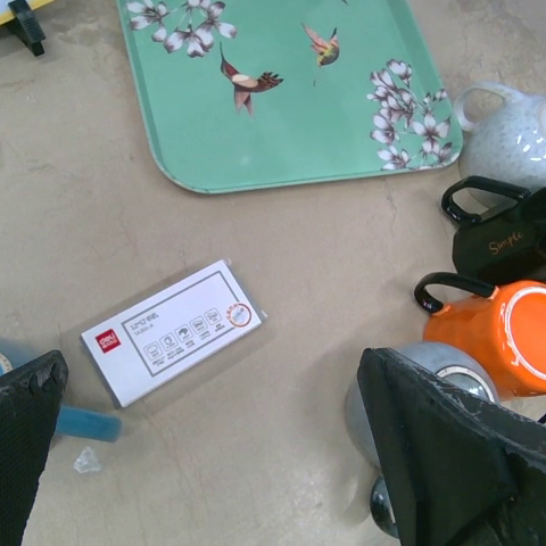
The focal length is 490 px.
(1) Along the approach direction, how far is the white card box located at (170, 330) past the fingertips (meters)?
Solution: Around 0.113 m
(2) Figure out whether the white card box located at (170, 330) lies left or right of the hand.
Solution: Left
